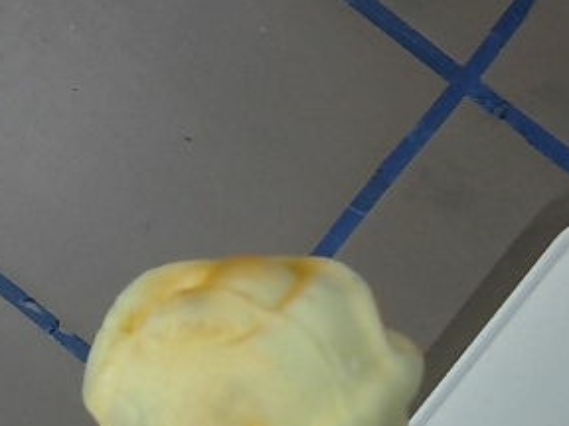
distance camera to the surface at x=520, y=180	46.3 centimetres
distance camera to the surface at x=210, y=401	15.8 centimetres
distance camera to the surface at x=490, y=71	46.3 centimetres
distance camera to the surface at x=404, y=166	47.0 centimetres
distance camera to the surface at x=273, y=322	15.9 centimetres
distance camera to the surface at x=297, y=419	15.2 centimetres
